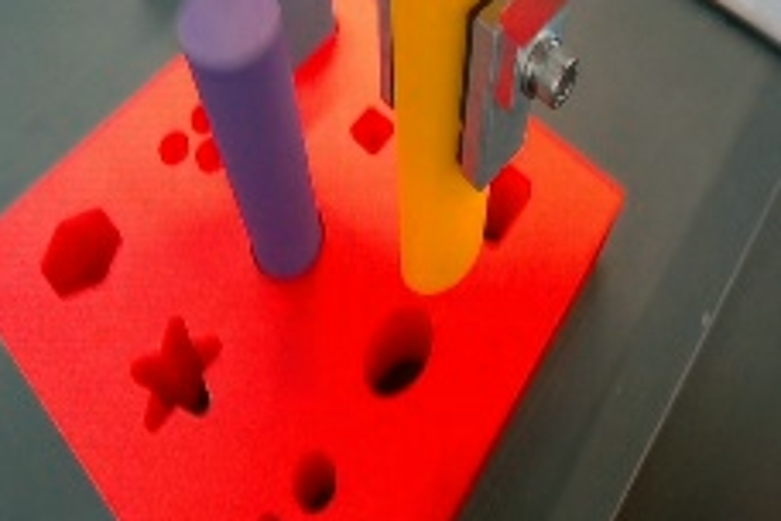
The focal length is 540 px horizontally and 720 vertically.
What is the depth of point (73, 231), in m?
0.26
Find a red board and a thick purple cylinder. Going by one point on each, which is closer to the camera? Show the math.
Red board: at (289, 461), depth ~ 21.3 cm
Thick purple cylinder: at (231, 35), depth ~ 16.8 cm
Depths: 16.8 < 21.3
Closer: thick purple cylinder
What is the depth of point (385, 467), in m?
0.21
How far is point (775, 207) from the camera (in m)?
0.32
